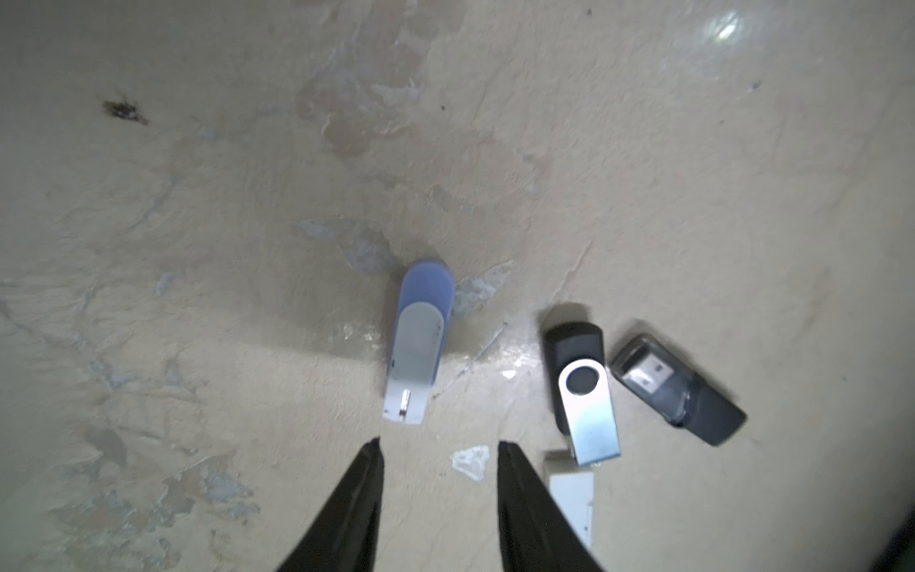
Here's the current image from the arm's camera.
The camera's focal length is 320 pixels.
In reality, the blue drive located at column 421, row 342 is 2 cm wide.
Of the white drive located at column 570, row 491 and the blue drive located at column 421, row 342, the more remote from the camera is the white drive.
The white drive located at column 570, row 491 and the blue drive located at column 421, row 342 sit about 9 cm from each other.
